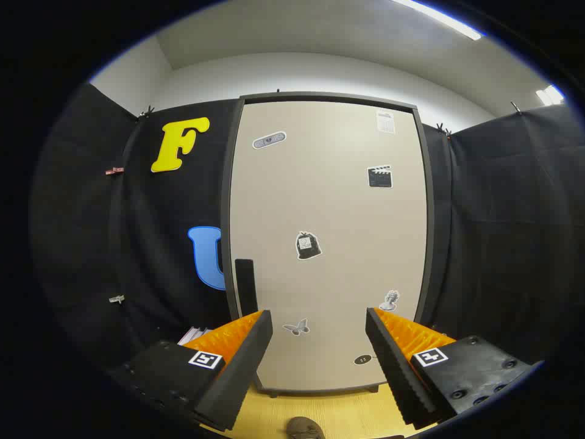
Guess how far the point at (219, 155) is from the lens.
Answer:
77.8 centimeters
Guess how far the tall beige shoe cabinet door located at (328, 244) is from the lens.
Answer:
29.6 centimeters
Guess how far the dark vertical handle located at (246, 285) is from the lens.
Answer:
30.1 centimeters
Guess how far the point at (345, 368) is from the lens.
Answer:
29.6 centimeters
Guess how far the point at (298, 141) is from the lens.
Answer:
29.9 centimeters
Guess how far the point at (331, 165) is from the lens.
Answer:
29.5 centimeters
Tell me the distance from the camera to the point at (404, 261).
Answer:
28.4 centimeters
